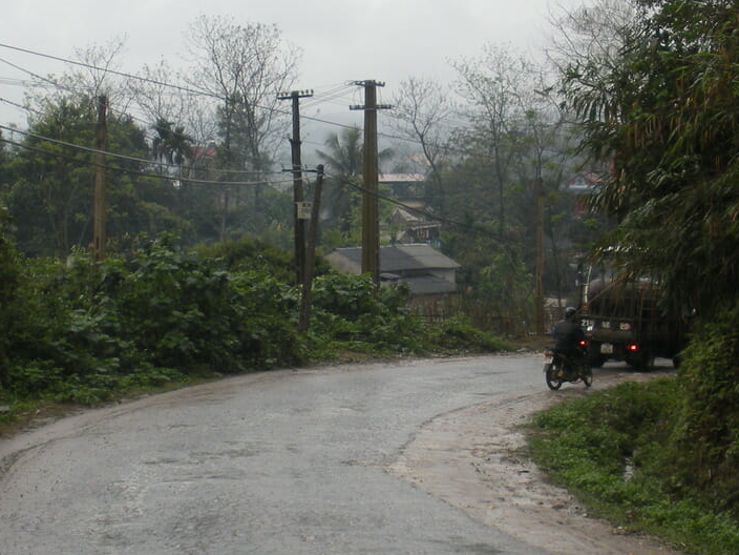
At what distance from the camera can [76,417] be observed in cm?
1850

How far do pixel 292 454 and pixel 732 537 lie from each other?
582cm

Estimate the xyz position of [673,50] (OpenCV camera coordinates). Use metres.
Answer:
(3.67, -2.72, 14.54)

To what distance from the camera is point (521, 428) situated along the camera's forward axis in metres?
16.5

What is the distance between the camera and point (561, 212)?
188 feet

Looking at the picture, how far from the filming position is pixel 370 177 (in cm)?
3925

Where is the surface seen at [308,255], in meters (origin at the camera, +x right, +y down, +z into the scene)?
(-1.67, -0.57, 32.06)

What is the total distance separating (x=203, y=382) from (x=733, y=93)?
15498mm

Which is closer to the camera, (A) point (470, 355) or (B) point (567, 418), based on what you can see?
(B) point (567, 418)

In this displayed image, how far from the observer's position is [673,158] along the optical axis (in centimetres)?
1252

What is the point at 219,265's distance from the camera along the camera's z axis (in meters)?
28.7

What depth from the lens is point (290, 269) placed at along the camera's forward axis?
42252 mm

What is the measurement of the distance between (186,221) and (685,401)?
5555 centimetres

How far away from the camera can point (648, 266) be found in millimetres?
12539

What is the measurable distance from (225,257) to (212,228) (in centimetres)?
3561

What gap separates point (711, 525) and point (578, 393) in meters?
11.4

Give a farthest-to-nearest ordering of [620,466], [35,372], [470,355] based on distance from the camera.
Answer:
1. [470,355]
2. [35,372]
3. [620,466]

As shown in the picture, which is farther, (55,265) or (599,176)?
(55,265)

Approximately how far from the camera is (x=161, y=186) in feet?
222

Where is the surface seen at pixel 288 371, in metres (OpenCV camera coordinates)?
(-1.91, 2.21, 27.58)

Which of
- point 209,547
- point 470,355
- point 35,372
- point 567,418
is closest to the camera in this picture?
point 209,547

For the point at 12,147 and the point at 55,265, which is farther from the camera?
the point at 12,147

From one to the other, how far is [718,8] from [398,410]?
7.84 meters
